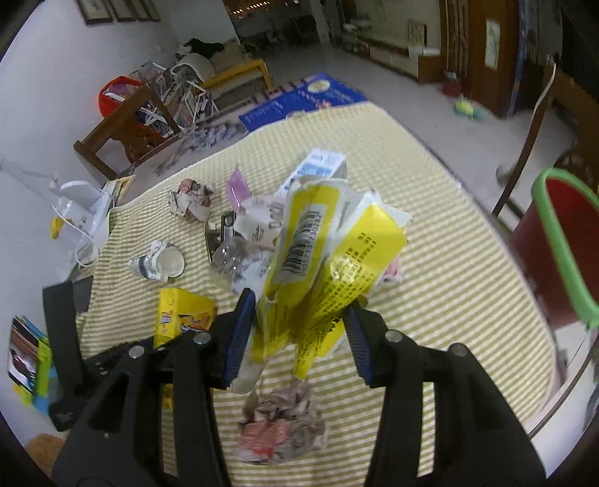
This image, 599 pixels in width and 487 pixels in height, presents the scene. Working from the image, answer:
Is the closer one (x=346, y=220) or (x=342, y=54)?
(x=346, y=220)

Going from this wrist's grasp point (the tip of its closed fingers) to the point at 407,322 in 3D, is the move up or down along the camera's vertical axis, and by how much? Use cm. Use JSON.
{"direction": "down", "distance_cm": 5.1}

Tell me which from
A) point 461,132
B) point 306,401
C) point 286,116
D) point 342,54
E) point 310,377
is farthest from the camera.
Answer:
point 342,54

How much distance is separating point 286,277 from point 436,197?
0.843ft

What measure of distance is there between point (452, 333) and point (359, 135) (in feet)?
1.074

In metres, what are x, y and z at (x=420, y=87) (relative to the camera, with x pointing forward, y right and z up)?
(1.757, 1.250, 1.503)

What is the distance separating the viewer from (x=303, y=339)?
0.358ft

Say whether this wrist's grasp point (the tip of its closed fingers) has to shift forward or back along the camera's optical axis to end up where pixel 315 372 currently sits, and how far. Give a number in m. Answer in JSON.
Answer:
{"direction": "forward", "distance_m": 0.069}

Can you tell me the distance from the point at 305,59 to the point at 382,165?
3.682 m

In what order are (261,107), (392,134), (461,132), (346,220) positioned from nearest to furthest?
(346,220) < (392,134) < (261,107) < (461,132)

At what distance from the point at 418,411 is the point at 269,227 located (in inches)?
6.14

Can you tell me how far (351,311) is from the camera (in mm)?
96

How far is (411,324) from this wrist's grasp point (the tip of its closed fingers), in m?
0.141

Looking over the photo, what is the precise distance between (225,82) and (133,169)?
1.450 meters

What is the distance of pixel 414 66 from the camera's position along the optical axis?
168.4cm

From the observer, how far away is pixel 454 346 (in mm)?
63

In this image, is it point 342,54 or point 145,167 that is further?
point 342,54

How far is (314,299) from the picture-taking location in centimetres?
10.1

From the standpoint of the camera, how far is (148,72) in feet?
3.313

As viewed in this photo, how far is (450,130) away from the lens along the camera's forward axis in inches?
53.20

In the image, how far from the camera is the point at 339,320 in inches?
4.24

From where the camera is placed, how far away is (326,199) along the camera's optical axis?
0.310ft

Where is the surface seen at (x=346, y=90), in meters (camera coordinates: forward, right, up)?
(0.447, 0.113, 0.333)

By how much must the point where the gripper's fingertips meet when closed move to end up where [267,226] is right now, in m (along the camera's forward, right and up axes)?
(0.049, -0.025, 0.043)

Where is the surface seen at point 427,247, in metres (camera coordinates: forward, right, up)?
(0.234, 0.148, -0.014)

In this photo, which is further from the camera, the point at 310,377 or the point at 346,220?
the point at 310,377

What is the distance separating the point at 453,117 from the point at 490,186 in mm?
800
